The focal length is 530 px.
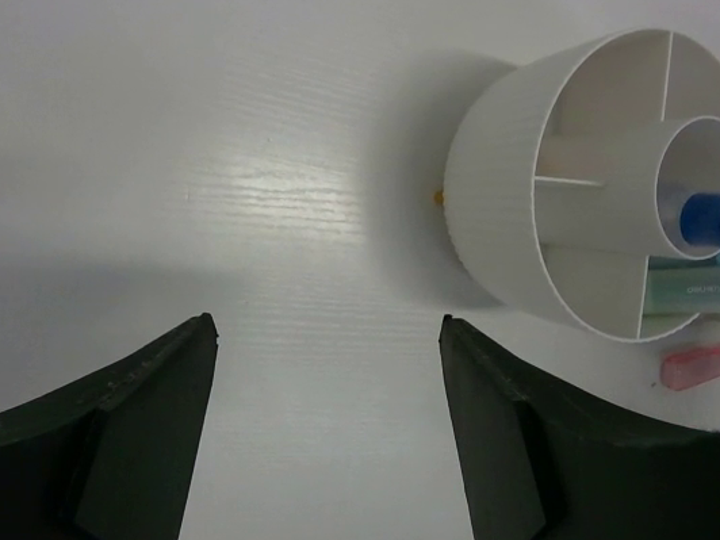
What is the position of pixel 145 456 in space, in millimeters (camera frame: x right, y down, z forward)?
(-40, 35, 99)

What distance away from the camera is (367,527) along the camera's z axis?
0.32 meters

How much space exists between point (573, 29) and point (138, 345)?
0.32m

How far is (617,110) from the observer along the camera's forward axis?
0.888 ft

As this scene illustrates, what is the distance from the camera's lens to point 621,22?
1.153 ft

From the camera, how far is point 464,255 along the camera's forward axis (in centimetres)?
29.0

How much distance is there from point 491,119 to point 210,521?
0.833 feet

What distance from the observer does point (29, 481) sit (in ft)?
0.21

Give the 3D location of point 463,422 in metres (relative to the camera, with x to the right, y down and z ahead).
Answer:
(0.024, 0.036, 0.125)

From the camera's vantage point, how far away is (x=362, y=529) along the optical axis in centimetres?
32.0

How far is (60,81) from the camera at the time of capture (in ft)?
0.76

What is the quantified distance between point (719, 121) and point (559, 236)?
86 millimetres

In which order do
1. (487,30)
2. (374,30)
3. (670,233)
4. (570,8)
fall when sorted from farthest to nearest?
(570,8) > (487,30) > (374,30) > (670,233)

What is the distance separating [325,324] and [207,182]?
99mm

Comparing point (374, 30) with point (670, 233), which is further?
point (374, 30)

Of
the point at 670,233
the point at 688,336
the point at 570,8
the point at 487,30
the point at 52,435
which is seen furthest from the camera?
the point at 688,336

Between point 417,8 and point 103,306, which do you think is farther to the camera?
point 417,8

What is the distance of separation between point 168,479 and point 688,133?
250mm

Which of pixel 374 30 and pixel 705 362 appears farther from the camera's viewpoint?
pixel 705 362

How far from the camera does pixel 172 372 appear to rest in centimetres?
11.4

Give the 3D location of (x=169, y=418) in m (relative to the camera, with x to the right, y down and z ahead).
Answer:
(-0.040, 0.032, 0.112)

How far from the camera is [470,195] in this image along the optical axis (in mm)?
265

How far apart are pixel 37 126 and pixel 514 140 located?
0.697ft
